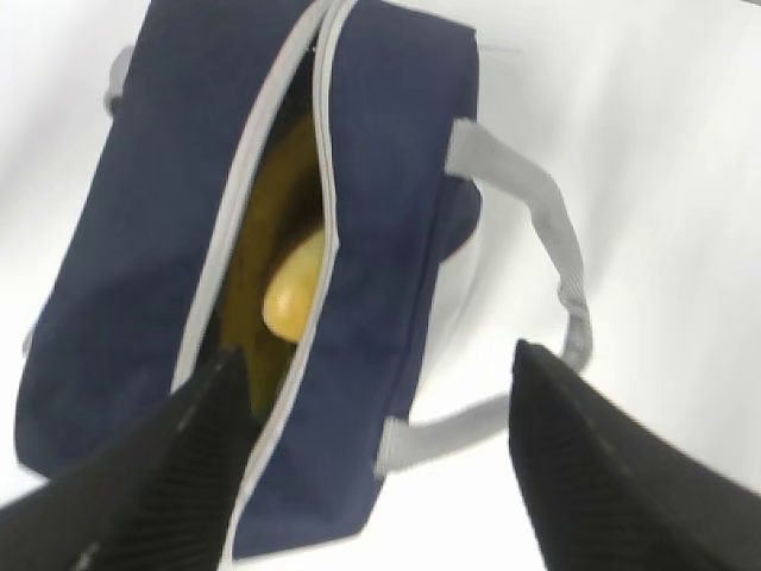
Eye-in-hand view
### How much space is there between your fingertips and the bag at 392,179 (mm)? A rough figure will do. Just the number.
102

